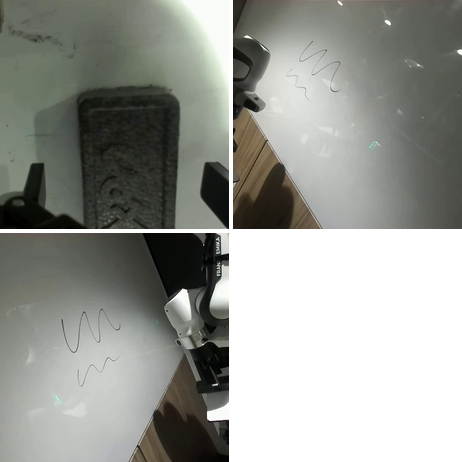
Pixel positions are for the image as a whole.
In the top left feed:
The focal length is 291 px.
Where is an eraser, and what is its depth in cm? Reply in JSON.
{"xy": [128, 154], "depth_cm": 14.4}
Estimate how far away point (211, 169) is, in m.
0.151
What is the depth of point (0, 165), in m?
0.191
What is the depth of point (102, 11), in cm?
16.0
